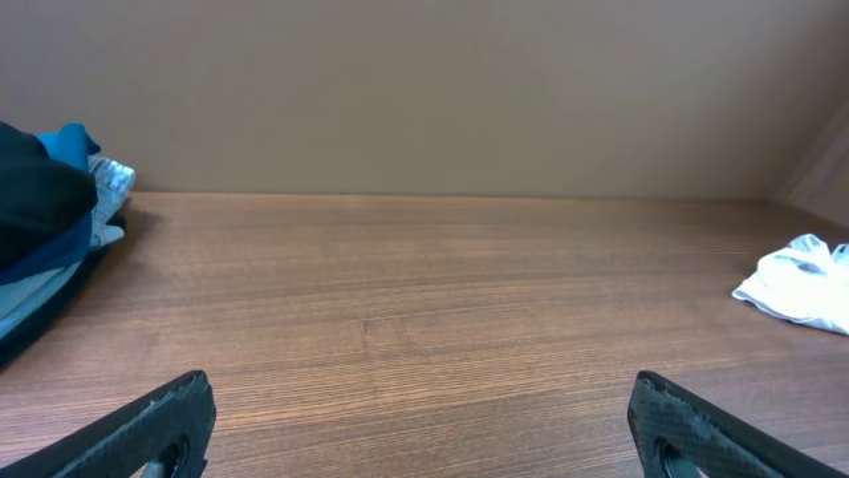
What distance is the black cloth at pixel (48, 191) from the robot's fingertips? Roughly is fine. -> about 374 millimeters
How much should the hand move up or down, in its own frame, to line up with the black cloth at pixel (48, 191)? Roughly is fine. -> down 38 millimeters
